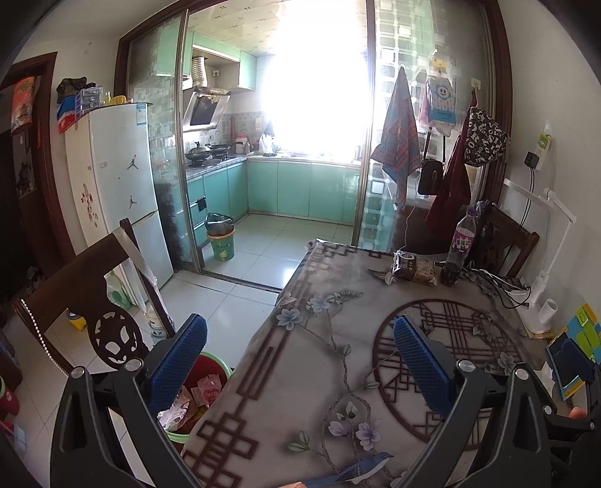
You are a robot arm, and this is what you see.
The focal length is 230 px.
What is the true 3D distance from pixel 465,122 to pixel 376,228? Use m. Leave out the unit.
0.8
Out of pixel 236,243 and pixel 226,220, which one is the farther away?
pixel 236,243
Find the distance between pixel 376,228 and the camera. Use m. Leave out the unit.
1.3
